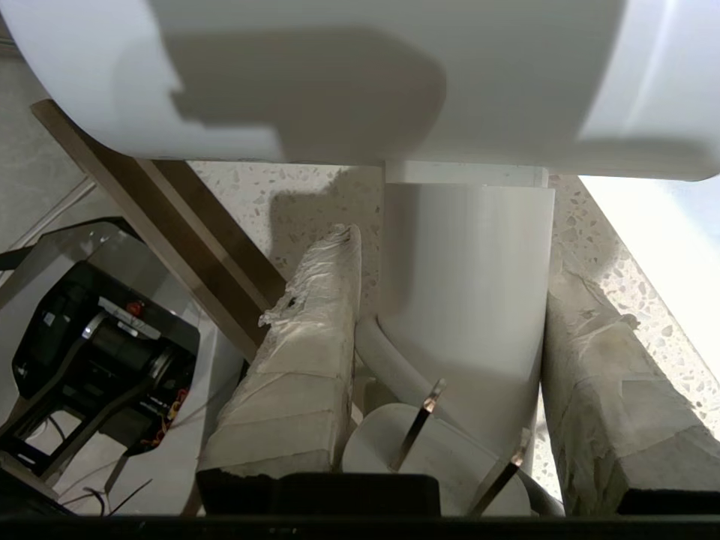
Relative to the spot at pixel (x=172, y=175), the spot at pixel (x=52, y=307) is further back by 17.6 centimeters.
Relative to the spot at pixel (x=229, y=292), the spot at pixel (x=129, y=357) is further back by 27.5 centimeters.
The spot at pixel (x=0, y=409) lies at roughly 101.6 centimeters from the camera.
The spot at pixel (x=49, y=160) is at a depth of 111.8 centimeters.
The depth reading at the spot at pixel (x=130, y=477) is 100.6 centimeters.
